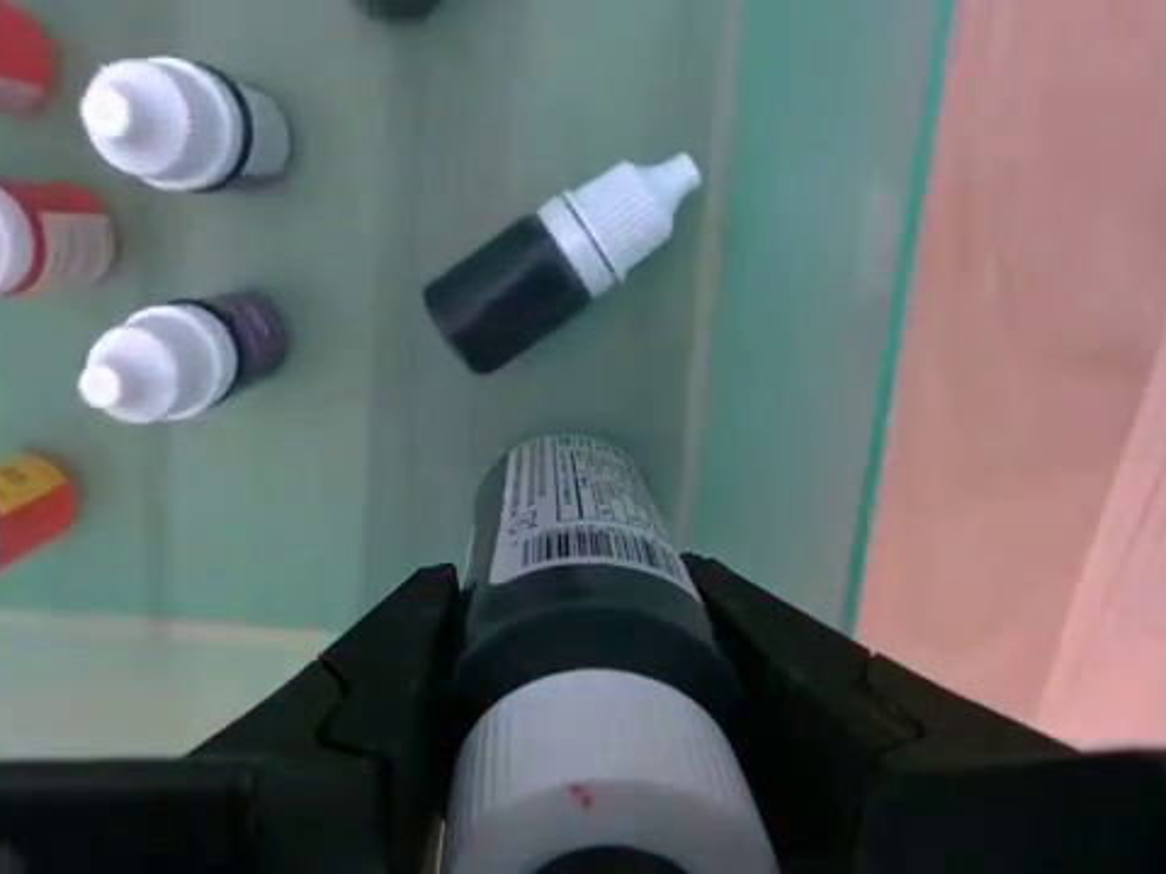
Answer right or left: where is the dark food coloring bottle near [190, 350] relative to the small bottle near [567, 253] in the photo?
Left.

Is the dark food coloring bottle near [190, 350] under 0.3 inches across? Return a boolean.
False

